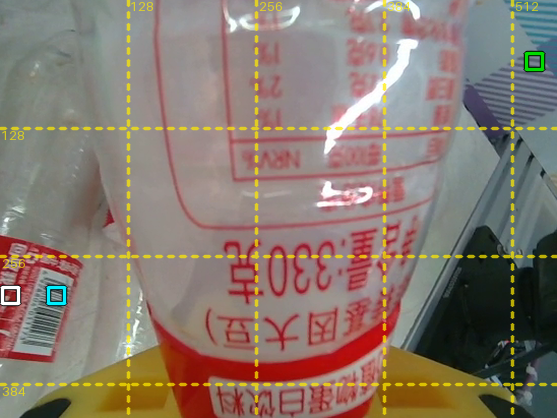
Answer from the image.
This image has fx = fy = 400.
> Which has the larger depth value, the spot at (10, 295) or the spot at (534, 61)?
spot at (534, 61)
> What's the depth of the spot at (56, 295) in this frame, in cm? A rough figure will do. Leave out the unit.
17
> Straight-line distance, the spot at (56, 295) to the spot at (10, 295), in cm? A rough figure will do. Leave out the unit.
2
